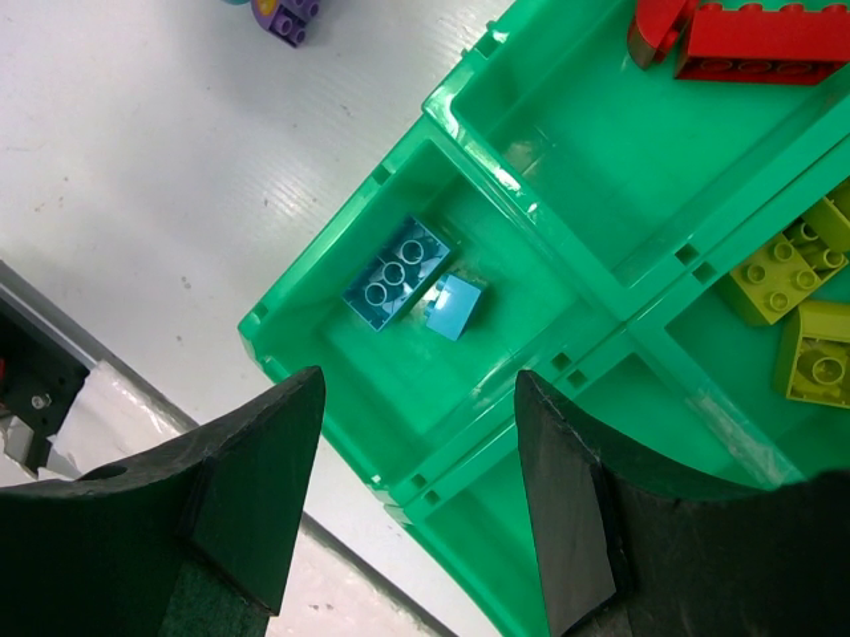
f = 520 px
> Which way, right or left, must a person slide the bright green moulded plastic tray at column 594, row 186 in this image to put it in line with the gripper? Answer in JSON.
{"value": "left"}
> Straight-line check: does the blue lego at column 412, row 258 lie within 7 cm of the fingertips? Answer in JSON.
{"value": false}
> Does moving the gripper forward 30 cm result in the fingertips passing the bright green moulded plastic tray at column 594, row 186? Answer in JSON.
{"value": true}
